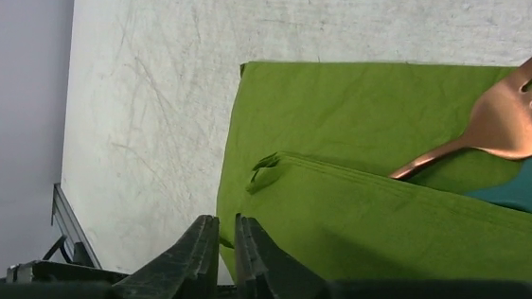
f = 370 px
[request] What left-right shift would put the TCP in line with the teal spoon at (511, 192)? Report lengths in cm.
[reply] Measured left/right from the fingertips, the teal spoon at (511, 192) sits 9.1cm right.
